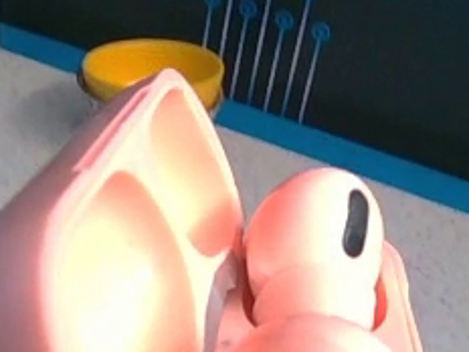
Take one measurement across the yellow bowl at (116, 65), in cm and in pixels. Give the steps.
Actual span ≈ 10.9 cm
Edges: (82, 65), (221, 78)
Apparent span = √((221 - 82)² + (78 - 65)²) = 140 px
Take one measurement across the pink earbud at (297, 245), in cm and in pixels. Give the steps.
Actual span ≈ 1.4 cm
Edges: (245, 243), (380, 249)
Apparent span = √((380 - 245)² + (249 - 243)²) = 135 px
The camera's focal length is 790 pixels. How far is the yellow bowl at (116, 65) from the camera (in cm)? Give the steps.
Distance from the camera = focal length × actual span / apparent span = 790 × 10.9 / 140 = 61.5 cm
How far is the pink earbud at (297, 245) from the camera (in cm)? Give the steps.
Distance from the camera = focal length × actual span / apparent span = 790 × 1.4 / 135 = 8.2 cm
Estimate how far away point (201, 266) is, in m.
0.074
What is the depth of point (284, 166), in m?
0.685
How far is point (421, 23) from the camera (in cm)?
69.3
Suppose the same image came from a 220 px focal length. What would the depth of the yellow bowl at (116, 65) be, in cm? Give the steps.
Distance from the camera = focal length × actual span / apparent span = 220 × 10.9 / 140 = 17.1 cm
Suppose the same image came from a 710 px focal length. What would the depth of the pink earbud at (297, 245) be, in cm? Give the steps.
Distance from the camera = focal length × actual span / apparent span = 710 × 1.4 / 135 = 7.4 cm
